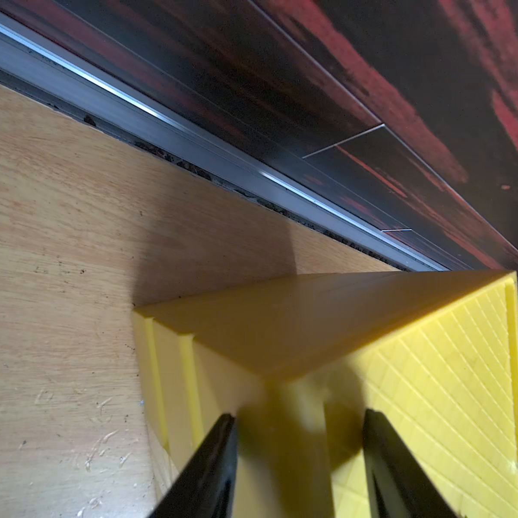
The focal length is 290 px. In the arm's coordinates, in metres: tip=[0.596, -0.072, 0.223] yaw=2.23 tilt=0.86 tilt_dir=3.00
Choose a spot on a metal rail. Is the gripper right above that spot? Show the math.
Metal rail: at (185, 134)
Going straight down, the gripper lands at: (295, 426)
Gap right in the image ≈ 0.036 m, after correcting for the viewing angle (in raw pixels, the point is left of the landing spot)
Gap up in the image ≈ 0.195 m
Image right, in the arm's axes = (cos(yaw), sin(yaw)) = (cos(2.23), sin(2.23)) = (-0.612, 0.790)
Image up, in the arm's axes = (-sin(yaw), cos(yaw)) = (-0.790, -0.612)
Move = gap right · image right + gap up · image up = 0.036 · (-0.612, 0.790) + 0.195 · (-0.790, -0.612) = (-0.176, -0.091) m
New position = tip + move = (0.596, -0.072) + (-0.176, -0.091) = (0.420, -0.163) m
Distance to move = √((-0.176)² + (-0.091)²) = 0.198 m
Lined up (within 0.02 m)? 0.198 ≥ 0.02, so no
